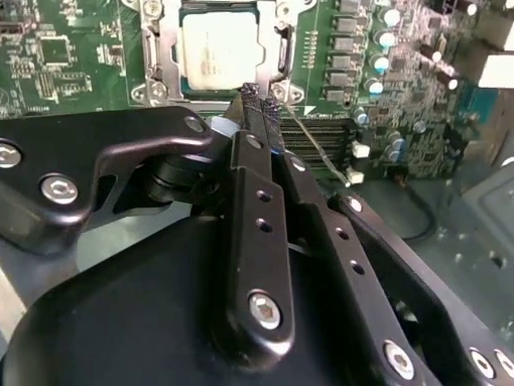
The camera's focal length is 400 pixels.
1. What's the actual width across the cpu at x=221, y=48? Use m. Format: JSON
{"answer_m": 0.047}
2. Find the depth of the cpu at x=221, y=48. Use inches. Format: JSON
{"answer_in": 8.5}
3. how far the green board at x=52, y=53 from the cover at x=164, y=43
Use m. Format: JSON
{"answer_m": 0.065}
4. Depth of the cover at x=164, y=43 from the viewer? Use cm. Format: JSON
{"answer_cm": 21.6}
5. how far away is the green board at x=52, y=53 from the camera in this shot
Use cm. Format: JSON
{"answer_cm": 22.5}
